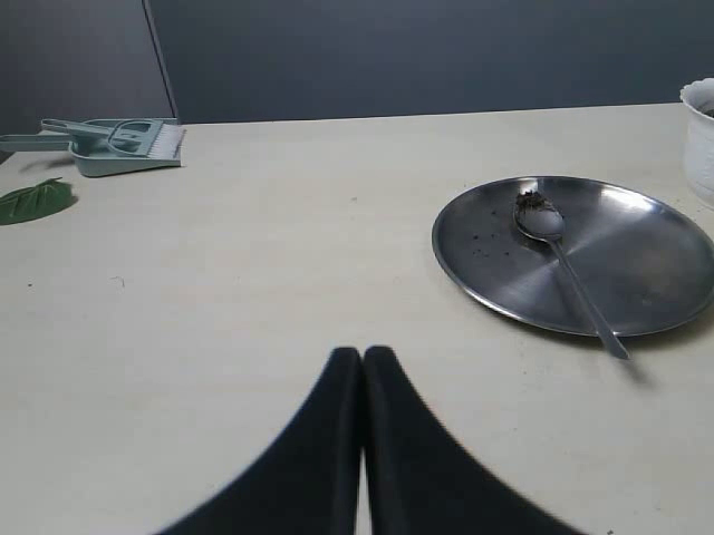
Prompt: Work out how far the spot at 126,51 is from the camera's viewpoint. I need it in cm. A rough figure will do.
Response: 97

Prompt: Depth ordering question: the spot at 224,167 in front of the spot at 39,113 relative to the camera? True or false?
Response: true

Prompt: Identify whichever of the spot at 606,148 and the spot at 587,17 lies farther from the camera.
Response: spot at 587,17

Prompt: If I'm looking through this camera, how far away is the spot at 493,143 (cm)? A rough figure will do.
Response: 60

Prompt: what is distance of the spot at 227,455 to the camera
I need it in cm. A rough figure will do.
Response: 30

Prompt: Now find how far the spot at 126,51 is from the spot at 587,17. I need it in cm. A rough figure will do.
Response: 77

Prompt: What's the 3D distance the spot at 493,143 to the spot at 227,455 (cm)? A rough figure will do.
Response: 43

